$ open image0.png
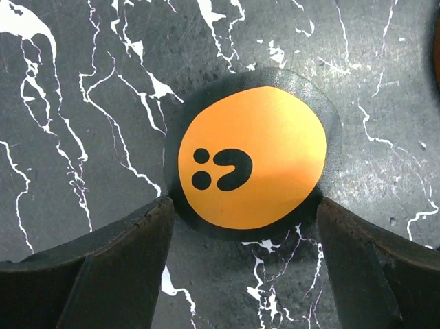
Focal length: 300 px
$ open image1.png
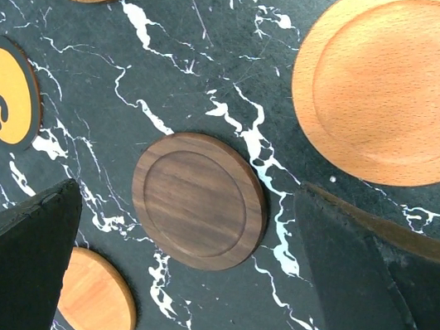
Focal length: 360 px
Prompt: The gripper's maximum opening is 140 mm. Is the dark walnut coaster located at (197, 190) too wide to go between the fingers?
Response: No.

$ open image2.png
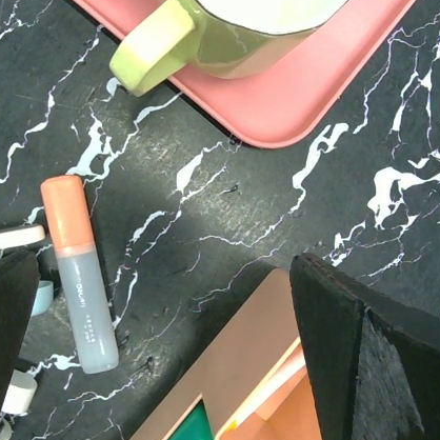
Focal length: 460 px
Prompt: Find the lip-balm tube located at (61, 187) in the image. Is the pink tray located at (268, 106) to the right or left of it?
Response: right

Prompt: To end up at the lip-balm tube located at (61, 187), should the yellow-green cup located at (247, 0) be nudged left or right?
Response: left

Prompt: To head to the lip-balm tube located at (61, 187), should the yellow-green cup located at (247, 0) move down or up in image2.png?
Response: down

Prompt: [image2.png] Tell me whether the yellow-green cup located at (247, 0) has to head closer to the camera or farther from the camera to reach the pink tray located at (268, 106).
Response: farther

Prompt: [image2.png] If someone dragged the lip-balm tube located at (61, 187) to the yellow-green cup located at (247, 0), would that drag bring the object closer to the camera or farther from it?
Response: closer

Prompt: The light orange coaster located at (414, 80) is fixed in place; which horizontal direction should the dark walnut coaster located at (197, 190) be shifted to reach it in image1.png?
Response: right

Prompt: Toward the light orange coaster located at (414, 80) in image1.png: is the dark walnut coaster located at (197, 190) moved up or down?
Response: up

